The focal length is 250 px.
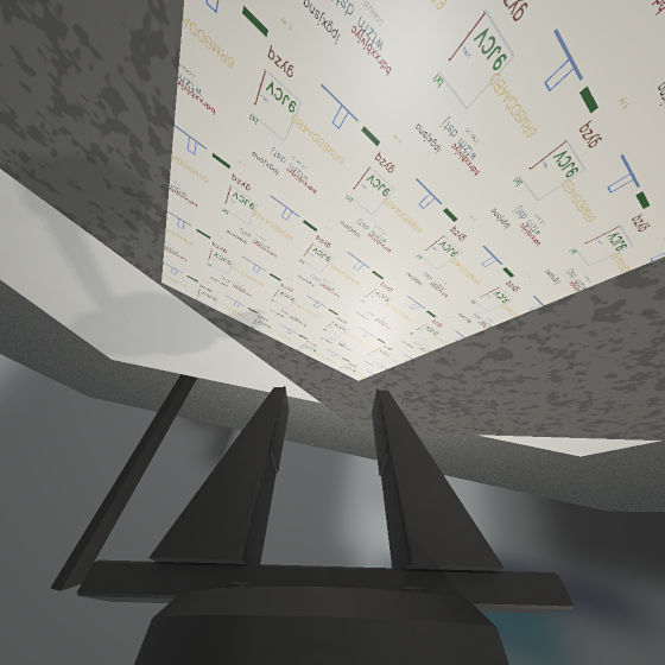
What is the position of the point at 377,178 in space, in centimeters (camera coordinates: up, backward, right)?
(6.9, -11.1, 2.0)

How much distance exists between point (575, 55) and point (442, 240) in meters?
0.067

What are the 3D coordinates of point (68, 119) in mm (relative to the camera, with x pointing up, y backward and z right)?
(101, -116, -125)

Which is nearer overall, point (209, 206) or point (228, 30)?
point (228, 30)

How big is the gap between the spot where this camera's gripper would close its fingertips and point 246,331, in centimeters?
16.1

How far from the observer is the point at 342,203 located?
12.3 cm

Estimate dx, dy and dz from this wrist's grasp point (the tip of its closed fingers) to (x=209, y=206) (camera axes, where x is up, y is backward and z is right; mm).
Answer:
(100, -33, -68)

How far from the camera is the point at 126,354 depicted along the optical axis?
35.6 cm

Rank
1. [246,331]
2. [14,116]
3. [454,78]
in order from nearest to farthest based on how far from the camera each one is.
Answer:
[454,78]
[14,116]
[246,331]

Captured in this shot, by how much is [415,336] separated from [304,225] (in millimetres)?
119

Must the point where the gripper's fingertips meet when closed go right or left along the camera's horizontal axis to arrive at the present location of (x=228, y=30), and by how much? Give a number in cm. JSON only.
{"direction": "left", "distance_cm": 3.5}

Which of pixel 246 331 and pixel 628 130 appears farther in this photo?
pixel 246 331

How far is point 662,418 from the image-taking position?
0.223m

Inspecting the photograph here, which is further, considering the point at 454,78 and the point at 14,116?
the point at 14,116

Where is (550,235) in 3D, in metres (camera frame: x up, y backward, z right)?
(0.046, -0.116, 0.103)

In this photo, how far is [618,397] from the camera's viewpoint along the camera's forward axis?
8.26 inches

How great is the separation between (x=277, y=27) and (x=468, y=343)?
0.651 ft

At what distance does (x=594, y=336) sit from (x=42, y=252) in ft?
1.373

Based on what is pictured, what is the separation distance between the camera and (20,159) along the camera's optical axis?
0.137 metres

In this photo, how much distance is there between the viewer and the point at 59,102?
111 millimetres

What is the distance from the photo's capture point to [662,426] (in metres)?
0.235

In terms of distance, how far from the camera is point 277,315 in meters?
0.208

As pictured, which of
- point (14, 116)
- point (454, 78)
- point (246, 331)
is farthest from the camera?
point (246, 331)

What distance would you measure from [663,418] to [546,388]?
11.1cm

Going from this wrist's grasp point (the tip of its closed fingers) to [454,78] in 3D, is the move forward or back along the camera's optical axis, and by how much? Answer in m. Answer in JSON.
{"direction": "back", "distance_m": 0.023}

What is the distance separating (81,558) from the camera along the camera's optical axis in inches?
43.46

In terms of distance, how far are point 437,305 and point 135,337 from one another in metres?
0.343
